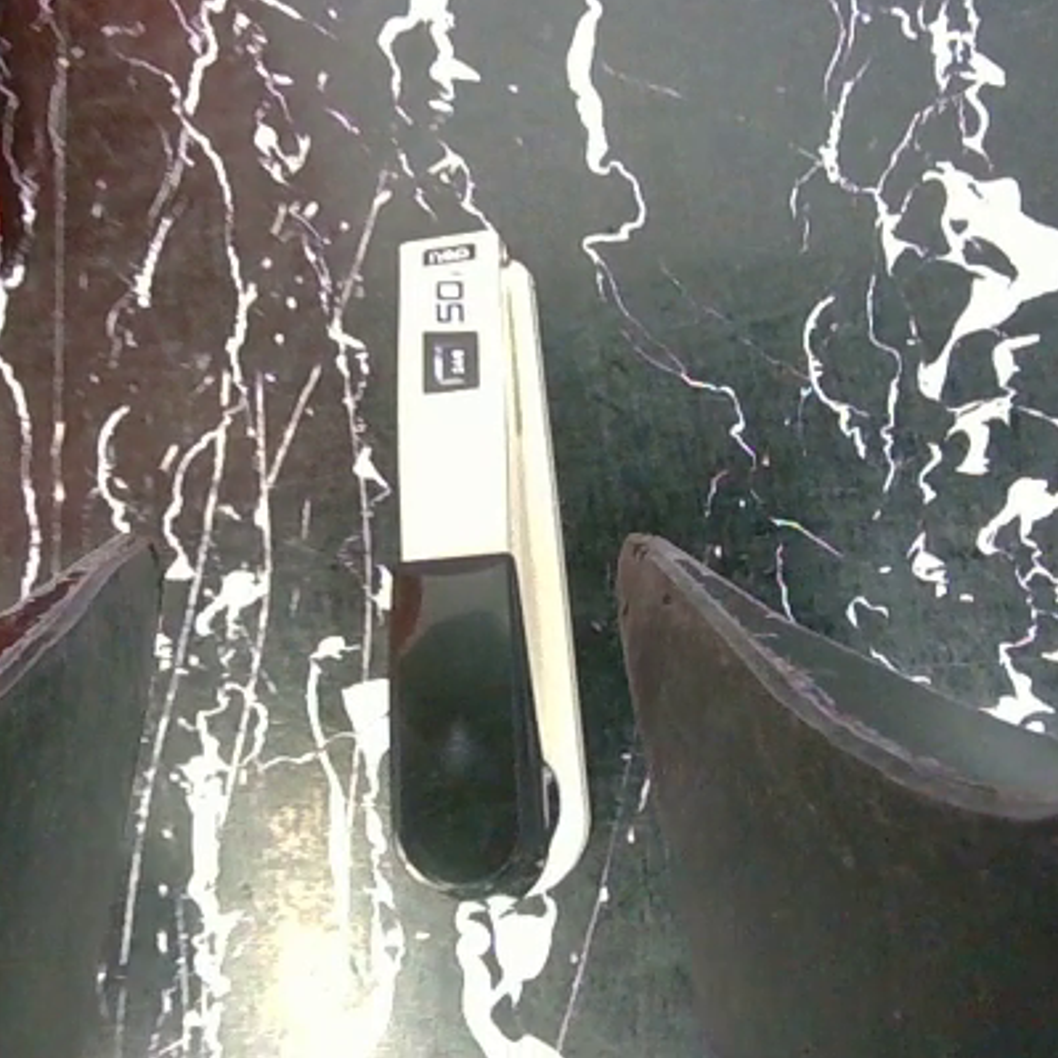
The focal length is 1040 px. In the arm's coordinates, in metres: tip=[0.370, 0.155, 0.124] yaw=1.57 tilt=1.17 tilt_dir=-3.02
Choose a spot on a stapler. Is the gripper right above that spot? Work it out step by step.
Stapler: pixel (468, 587)
Spot straight below the gripper: (482, 614)
Error right in the picture ≈ -0.003 m
Error up in the picture ≈ 0.006 m
Picture right, in the arm's axes = (cos(yaw), sin(yaw)) = (cos(1.57), sin(1.57)) = (0.001, 1.000)
Picture up, in the arm's axes = (-sin(yaw), cos(yaw)) = (-1.000, 0.001)
Move = error right × picture right + error up × picture up = -0.003 × (0.001, 1.000) + 0.006 × (-1.000, 0.001) = (-0.006, -0.003) m
Goal = tip + move = (0.370, 0.155) + (-0.006, -0.003) = (0.364, 0.152) m
Distance to move = √((-0.006)² + (-0.003)²) = 0.007 m
Lined up (within 0.02 m)? 0.007 < 0.02, so yes
